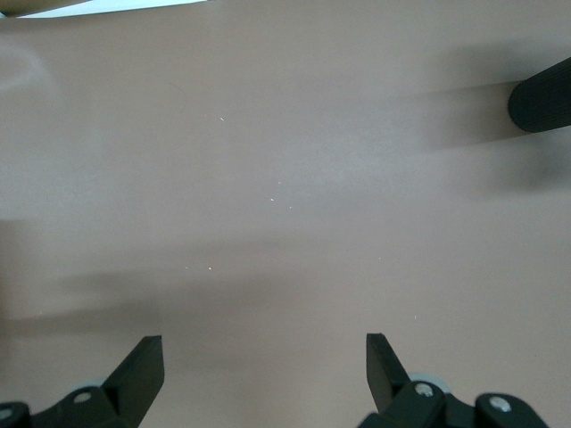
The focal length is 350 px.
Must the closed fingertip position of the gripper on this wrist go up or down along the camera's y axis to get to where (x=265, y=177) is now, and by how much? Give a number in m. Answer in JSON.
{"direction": "up", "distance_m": 0.128}

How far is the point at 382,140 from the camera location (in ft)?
2.029

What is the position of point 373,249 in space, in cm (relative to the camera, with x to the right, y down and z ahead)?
(15.7, 6.2, 63.2)

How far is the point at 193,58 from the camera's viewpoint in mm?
622

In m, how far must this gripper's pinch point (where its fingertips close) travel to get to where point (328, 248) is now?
0.480

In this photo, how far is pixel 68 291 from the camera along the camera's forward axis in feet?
2.168

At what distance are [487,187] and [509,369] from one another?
34.2cm

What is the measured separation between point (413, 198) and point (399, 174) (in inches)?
2.00

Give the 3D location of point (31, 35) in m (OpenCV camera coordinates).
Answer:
(-0.471, -0.332, 0.631)

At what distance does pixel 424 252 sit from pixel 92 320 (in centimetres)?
64.3

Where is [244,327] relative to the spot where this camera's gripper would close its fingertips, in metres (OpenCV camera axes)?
(-0.070, 0.153, 0.488)

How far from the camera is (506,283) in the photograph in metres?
0.626

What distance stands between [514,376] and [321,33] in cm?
72.3

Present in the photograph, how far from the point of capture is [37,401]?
678mm

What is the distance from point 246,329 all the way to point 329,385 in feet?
0.627

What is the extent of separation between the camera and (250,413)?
2.176 feet

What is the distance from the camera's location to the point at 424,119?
0.613m

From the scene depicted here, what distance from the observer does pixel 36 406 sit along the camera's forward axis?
67.8cm

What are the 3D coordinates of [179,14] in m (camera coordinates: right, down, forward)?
(-0.195, -0.363, 0.618)

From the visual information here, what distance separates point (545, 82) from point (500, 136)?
11.4 cm

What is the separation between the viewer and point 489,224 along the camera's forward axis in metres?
0.620

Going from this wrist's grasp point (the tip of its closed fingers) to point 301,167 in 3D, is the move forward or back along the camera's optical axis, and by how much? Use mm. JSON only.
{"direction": "forward", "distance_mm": 464}
